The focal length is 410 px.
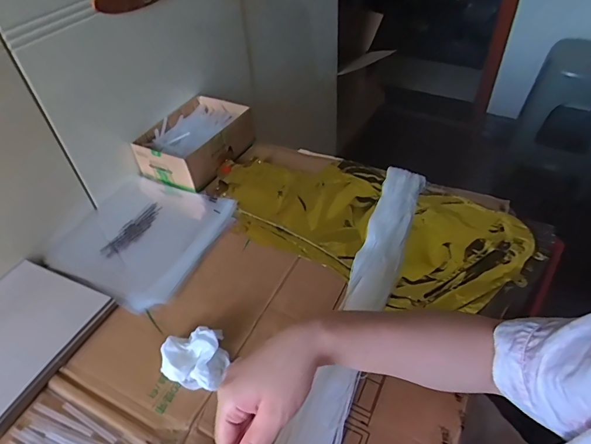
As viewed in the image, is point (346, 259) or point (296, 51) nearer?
point (346, 259)

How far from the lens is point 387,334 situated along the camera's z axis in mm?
350

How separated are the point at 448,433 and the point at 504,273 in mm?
229

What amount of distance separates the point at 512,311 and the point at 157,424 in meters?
0.856

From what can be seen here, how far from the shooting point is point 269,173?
720 mm

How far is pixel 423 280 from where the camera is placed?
53.6 centimetres

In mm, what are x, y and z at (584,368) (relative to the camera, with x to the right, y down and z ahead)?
(209, 106, 296)

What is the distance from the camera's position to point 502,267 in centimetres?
55.3

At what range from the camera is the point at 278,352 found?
1.017ft

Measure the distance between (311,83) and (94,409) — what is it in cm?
163.8

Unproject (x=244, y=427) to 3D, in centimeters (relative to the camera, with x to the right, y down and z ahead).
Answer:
(-3.9, 15.8, 31.3)

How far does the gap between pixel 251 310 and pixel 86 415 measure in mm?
208

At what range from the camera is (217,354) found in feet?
1.525

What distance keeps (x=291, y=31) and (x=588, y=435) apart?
1582mm

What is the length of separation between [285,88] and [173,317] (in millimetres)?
1570

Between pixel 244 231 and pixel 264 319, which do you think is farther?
pixel 244 231

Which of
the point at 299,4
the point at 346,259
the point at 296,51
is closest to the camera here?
the point at 346,259

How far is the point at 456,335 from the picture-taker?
37.6 centimetres

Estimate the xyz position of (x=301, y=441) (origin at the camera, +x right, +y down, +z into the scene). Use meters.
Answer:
(0.006, 0.218, 0.405)

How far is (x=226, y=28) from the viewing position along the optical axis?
88.7 centimetres

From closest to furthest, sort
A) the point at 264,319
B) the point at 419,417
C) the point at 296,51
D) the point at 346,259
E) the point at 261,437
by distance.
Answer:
the point at 261,437
the point at 419,417
the point at 264,319
the point at 346,259
the point at 296,51

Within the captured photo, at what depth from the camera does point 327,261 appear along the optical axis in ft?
1.872

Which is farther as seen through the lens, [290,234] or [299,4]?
[299,4]
